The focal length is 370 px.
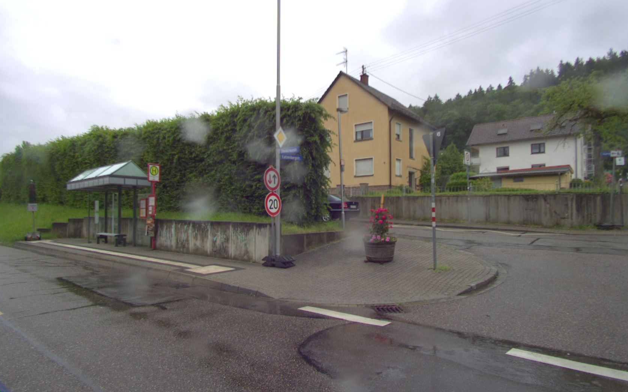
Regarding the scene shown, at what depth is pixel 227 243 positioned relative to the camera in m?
10.6

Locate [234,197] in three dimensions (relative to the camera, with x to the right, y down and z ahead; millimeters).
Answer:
(-2944, 61, 13635)

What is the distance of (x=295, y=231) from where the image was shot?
34.2 ft

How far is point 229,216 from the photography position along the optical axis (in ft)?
42.1

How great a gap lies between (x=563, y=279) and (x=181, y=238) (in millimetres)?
10187

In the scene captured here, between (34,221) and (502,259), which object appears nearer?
(502,259)

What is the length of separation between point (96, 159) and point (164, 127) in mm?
6910

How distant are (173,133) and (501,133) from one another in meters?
53.3

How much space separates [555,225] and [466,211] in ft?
10.9

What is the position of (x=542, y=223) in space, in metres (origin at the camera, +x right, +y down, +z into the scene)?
(9.09, 1.09, 15.51)

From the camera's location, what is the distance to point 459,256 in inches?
377

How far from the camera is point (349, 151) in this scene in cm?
3019

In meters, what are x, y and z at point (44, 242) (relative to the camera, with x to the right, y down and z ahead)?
(-12.84, 2.15, 17.08)

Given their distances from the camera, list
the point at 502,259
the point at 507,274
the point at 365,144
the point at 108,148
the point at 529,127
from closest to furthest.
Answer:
the point at 507,274 → the point at 502,259 → the point at 108,148 → the point at 365,144 → the point at 529,127

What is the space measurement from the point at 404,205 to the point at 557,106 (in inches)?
397

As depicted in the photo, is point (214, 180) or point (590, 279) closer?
point (590, 279)

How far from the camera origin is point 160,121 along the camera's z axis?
17.6m

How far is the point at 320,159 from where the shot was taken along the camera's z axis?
39.0ft

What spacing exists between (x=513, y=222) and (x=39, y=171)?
29074 mm

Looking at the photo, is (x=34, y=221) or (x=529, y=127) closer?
(x=34, y=221)

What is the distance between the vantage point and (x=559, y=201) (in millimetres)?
15185

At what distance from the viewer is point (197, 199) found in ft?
49.8

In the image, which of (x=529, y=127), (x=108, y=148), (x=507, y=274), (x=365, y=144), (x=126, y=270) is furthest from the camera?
(x=529, y=127)
